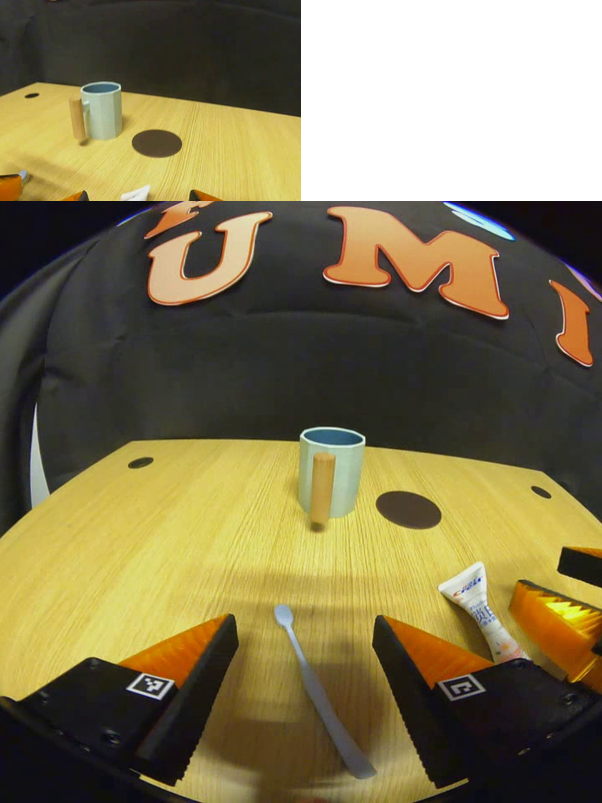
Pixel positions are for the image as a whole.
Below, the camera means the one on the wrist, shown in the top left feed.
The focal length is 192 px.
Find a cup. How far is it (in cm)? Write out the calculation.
Location: (101, 110)
Edges: (70, 111), (121, 110)
Size in pixels = √((121 − 70)² + (111 − 110)²) = 51 px
Real size ≈ 9.3 cm
Distance from the camera = focal length × real size / size in pixels = 192 × 9.3 / 51 = 35.0 cm
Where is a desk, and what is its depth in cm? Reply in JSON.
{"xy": [261, 173], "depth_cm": 26.0}
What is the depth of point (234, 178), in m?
0.260
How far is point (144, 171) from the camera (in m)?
0.289
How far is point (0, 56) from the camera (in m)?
0.688
